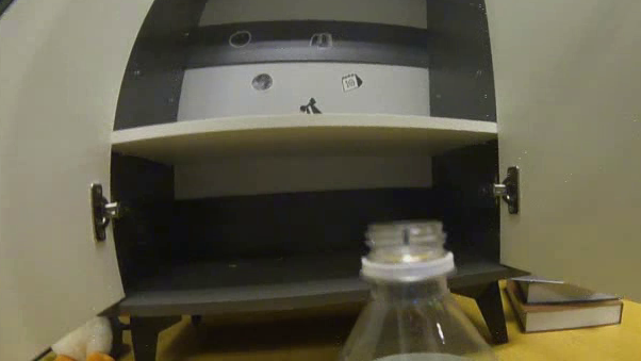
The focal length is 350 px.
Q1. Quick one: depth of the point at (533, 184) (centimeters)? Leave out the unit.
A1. 31.6

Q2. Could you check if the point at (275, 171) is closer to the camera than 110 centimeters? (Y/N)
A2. Y

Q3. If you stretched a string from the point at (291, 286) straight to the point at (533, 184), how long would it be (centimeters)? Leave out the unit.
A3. 30.5

